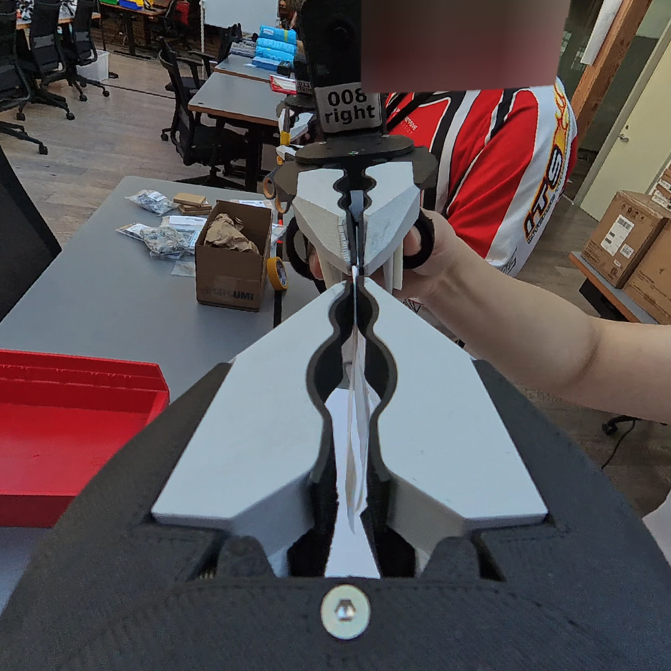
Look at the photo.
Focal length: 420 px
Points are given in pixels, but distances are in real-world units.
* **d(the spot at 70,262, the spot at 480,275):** 1.158 metres.
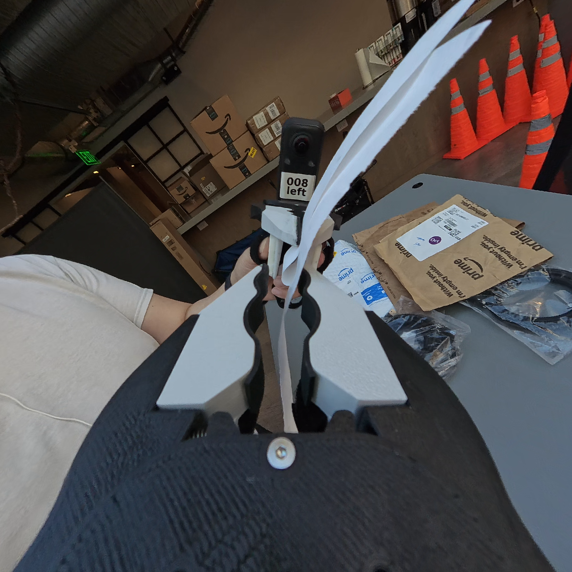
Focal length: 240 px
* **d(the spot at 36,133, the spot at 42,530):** 3.948 metres.
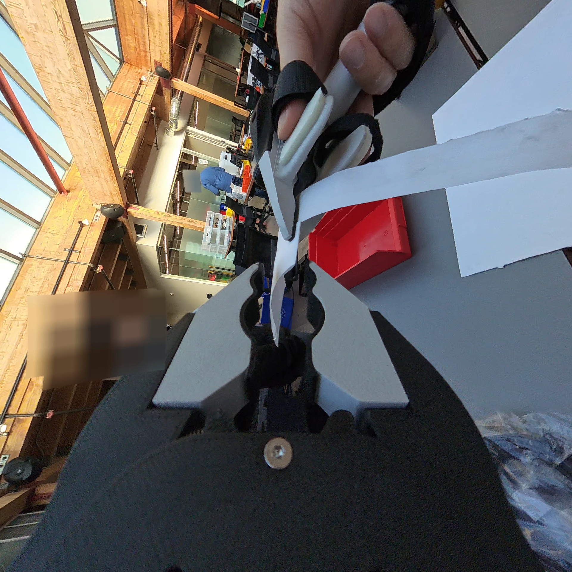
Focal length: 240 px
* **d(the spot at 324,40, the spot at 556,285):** 0.381 metres.
